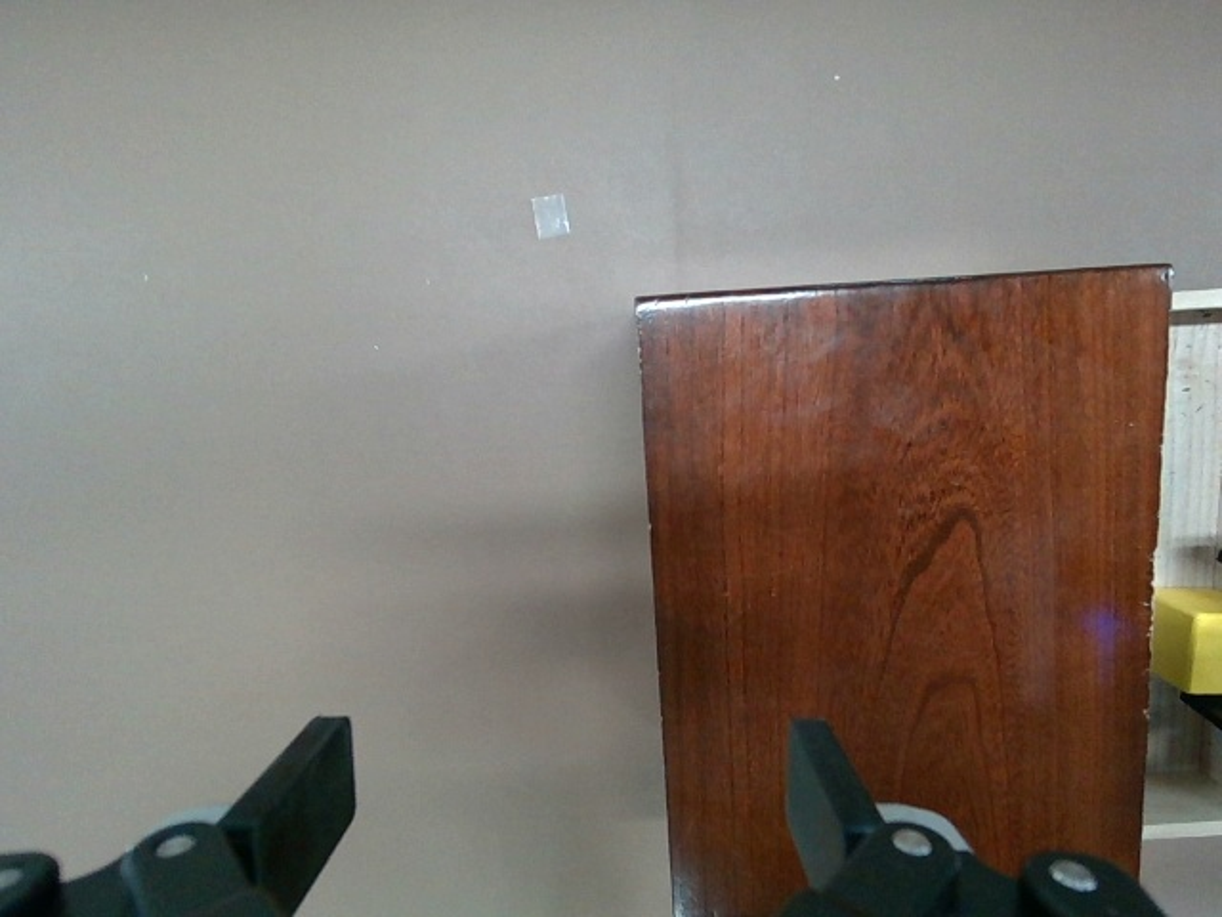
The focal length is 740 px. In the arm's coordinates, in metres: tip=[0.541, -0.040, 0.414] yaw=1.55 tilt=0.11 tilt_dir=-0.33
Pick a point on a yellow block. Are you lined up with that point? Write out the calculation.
Yellow block: pixel (1186, 648)
Going straight down, the gripper lands at: (621, 445)
Offset right in the image ~ 0.318 m
Offset up in the image ~ -0.088 m
Image right, in the arm's axes = (cos(yaw), sin(yaw)) = (cos(1.55), sin(1.55)) = (0.021, 1.000)
Image up, in the arm's axes = (-sin(yaw), cos(yaw)) = (-1.000, 0.021)
Move = offset right * image right + offset up * image up = 0.318 * (0.021, 1.000) + (-0.088) * (-1.000, 0.021) = (0.095, 0.316) m
New position = tip + move = (0.541, -0.040) + (0.095, 0.316) = (0.636, 0.276) m
Length of the move = sqrt(0.095**2 + 0.316**2) = 0.330 m
Lined up (within 0.02 m)? 0.330 >= 0.02, so no
